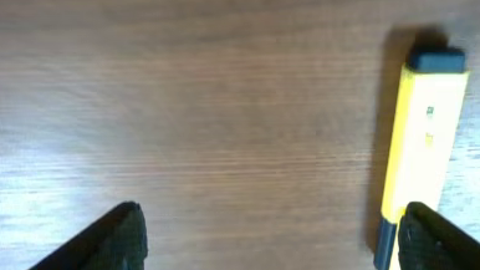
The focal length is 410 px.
Prompt: How should the jaws travel relative to themselves to get to the yellow marker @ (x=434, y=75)?
Options: left 6.3 cm, up 0.4 cm and forward 7.2 cm | right 6.3 cm, up 0.4 cm and forward 7.2 cm
Response: right 6.3 cm, up 0.4 cm and forward 7.2 cm

